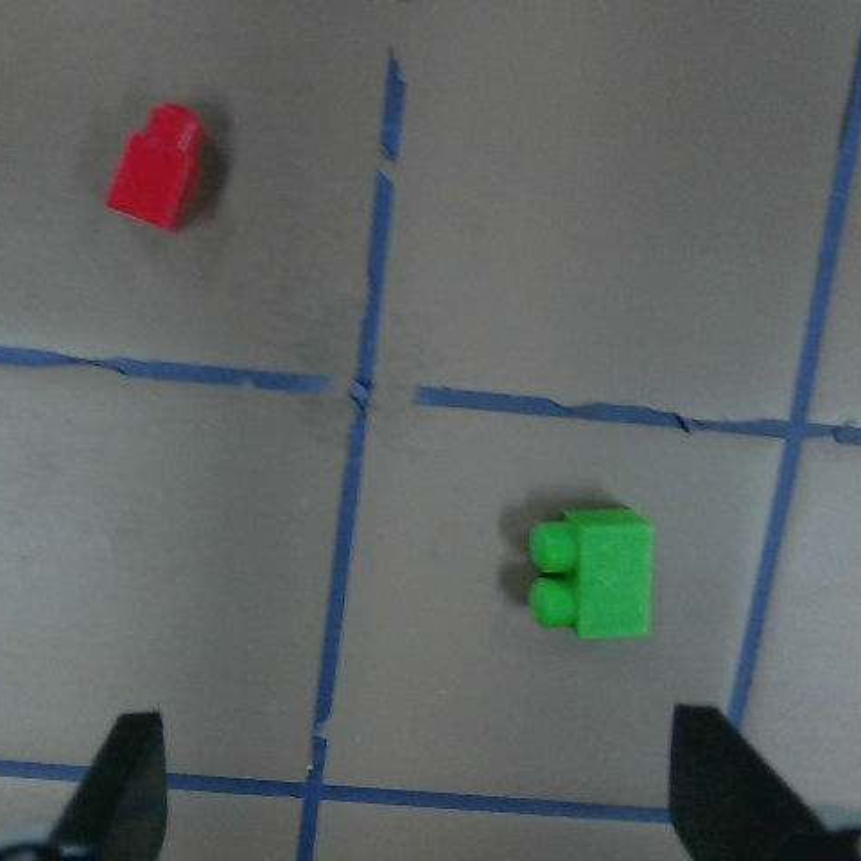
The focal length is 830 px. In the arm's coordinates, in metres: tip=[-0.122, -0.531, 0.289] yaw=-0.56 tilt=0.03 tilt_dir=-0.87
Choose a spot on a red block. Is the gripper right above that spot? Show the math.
Red block: pixel (155, 183)
Going straight down, the gripper lands at: (358, 471)
Gap right in the image ≈ -0.095 m
Gap up in the image ≈ 0.147 m
Image right, in the arm's axes = (cos(yaw), sin(yaw)) = (cos(-0.56), sin(-0.56)) = (0.847, -0.531)
Image up, in the arm's axes = (-sin(yaw), cos(yaw)) = (0.531, 0.847)
Move = gap right × image right + gap up × image up = -0.095 × (0.847, -0.531) + 0.147 × (0.531, 0.847) = (-0.002, 0.175) m
Goal = tip + move = (-0.122, -0.531) + (-0.002, 0.175) = (-0.124, -0.356) m
Distance to move = √((-0.002)² + 0.175²) = 0.175 m
Lined up (within 0.02 m)? 0.175 ≥ 0.02, so no
